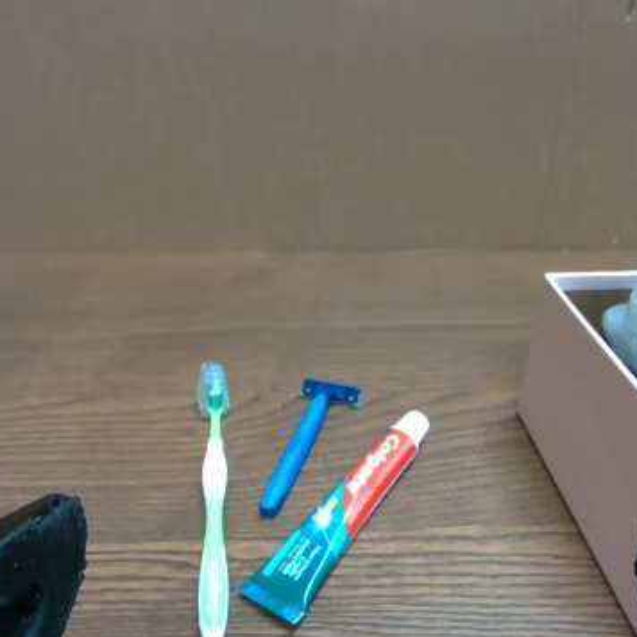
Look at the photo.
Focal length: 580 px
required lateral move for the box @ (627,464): Right
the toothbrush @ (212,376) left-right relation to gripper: Left
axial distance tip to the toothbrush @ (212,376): 254 mm
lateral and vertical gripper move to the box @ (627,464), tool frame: Right 121 mm; down 98 mm
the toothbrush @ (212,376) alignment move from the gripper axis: Left 96 mm; down 125 mm
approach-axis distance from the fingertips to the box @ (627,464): 135 mm
